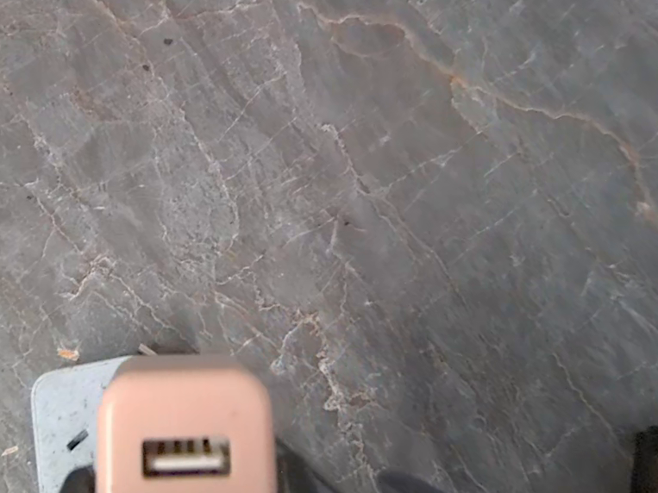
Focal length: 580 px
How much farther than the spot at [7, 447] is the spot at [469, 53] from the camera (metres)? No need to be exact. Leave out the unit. 0.09
